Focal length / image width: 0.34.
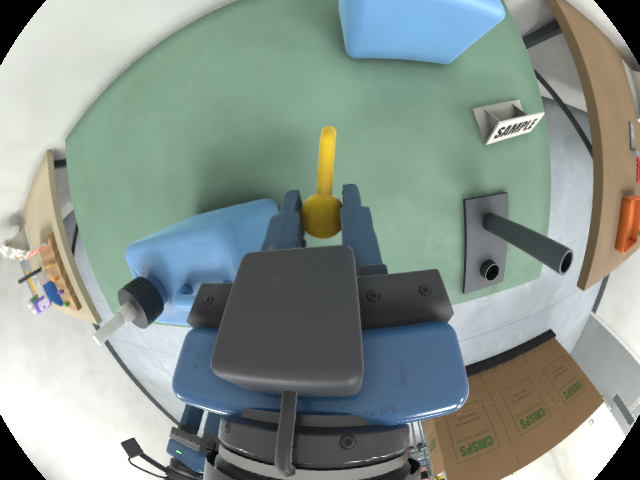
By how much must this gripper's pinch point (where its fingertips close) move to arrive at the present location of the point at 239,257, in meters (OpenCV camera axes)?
(-0.075, 0.042, 0.032)

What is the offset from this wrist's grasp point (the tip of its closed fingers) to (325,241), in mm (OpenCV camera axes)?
(6, 29, 187)

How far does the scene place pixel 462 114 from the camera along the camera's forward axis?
0.256 meters

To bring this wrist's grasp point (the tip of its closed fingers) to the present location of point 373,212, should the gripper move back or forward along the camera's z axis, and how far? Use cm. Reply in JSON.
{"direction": "forward", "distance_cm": 16.6}

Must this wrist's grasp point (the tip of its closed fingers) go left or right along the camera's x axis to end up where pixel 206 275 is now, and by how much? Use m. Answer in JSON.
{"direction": "left", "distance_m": 0.107}

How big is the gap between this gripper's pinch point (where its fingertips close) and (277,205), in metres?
0.190

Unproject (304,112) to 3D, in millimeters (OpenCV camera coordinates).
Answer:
(-23, -186, 282)

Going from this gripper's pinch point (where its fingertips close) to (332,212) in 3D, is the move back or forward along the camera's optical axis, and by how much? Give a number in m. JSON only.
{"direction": "back", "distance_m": 0.019}

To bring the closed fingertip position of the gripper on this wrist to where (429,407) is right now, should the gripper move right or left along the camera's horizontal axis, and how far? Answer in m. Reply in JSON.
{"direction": "right", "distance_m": 0.026}

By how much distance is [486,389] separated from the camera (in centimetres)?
109.2

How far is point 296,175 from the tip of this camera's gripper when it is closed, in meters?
0.176

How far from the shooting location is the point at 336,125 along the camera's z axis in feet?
0.936

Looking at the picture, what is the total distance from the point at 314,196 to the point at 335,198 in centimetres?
1.3

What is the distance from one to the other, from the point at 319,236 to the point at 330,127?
0.073 metres

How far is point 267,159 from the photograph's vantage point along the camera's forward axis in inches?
12.18

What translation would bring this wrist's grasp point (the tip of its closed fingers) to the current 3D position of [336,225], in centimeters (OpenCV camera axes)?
(0.8, 1.7, -1.6)

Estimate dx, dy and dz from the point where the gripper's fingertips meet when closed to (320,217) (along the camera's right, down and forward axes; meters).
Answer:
(-0.002, 0.012, -0.017)

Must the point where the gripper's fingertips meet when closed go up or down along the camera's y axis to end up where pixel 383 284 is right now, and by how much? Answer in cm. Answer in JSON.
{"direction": "down", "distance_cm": 4.1}

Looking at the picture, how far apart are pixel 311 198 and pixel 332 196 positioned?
0.013 m

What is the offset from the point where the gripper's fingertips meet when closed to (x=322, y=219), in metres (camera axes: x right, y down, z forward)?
(-0.001, 0.013, -0.017)
